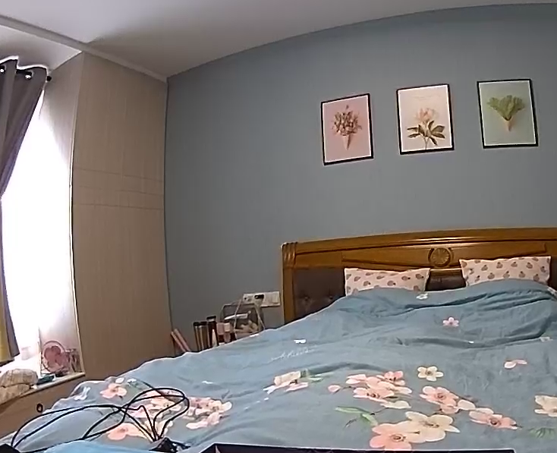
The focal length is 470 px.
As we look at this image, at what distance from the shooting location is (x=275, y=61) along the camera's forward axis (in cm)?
292.4

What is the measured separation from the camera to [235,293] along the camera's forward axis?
2922 mm

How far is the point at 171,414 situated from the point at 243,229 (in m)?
1.966

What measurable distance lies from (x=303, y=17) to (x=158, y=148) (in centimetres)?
129.9

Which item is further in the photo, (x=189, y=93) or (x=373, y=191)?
(x=189, y=93)

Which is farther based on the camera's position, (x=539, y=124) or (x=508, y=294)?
(x=539, y=124)

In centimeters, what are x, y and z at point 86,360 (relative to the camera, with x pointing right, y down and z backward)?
(-114.0, 67.6, -245.6)

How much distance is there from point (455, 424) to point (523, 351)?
696mm

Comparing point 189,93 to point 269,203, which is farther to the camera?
point 189,93

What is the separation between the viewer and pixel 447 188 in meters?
2.363

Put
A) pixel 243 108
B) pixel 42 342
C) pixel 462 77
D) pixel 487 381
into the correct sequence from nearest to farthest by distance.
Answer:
pixel 487 381 → pixel 462 77 → pixel 42 342 → pixel 243 108

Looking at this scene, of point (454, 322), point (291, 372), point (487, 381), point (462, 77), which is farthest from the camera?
point (462, 77)

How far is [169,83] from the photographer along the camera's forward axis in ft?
10.938

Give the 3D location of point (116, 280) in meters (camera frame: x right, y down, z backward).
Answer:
(-1.010, 0.273, -2.761)

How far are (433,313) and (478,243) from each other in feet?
1.880

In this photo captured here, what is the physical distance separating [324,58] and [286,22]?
0.338 m

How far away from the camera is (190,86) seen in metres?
3.238

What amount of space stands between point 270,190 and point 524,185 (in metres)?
1.459

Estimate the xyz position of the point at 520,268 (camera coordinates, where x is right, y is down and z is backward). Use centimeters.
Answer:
(110.2, 16.4, -193.1)

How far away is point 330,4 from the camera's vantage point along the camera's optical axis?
250.7cm

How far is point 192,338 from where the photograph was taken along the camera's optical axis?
3064 mm

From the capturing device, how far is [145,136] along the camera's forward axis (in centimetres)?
311.6

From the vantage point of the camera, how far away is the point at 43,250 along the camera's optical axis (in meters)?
2.590
